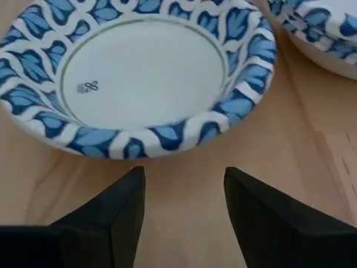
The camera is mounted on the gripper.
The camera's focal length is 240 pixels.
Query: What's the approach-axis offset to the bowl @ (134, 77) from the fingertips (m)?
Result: 0.097 metres
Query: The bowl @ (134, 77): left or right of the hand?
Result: left
